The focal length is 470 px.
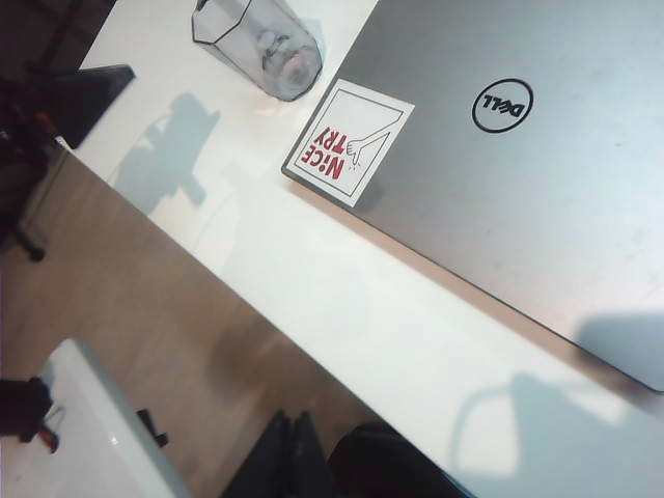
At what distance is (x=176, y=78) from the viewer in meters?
0.620

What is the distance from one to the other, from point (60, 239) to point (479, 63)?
8.089ft

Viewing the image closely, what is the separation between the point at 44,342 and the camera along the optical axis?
2.115 meters

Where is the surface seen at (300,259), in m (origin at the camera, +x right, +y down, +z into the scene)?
(-0.033, 0.011, 0.408)

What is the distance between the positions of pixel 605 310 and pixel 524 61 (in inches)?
6.75

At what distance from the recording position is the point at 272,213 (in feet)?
1.459

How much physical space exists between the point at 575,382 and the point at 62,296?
2328 millimetres

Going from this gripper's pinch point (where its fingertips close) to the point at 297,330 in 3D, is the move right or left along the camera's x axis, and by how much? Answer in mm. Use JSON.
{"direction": "left", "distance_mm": 25}

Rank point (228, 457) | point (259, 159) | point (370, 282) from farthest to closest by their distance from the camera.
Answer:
point (228, 457) → point (259, 159) → point (370, 282)

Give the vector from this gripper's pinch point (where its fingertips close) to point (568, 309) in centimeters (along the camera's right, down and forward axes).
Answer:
(13.6, -0.3, 16.6)

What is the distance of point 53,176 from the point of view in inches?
100.69

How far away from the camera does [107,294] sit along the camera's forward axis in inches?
75.92

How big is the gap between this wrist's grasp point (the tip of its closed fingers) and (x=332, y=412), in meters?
1.145

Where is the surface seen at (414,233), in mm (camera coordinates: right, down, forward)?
(53, -9, 329)

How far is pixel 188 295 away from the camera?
1.633m

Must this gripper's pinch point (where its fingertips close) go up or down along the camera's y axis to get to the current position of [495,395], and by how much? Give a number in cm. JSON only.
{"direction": "down", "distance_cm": 5.3}

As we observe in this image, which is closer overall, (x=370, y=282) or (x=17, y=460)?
(x=370, y=282)

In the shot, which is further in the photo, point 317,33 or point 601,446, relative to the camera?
point 317,33

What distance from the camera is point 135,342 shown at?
5.647 ft

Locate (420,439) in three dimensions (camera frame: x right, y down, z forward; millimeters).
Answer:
(53, 124, 306)

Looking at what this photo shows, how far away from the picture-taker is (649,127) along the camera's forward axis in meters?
0.263

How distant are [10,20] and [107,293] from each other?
143.4cm

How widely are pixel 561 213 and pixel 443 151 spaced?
93mm

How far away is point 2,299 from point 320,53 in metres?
2.744

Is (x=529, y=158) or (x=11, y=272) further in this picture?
(x=11, y=272)

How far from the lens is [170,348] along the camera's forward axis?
1.600m

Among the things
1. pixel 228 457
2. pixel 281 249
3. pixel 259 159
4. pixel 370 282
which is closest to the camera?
pixel 370 282
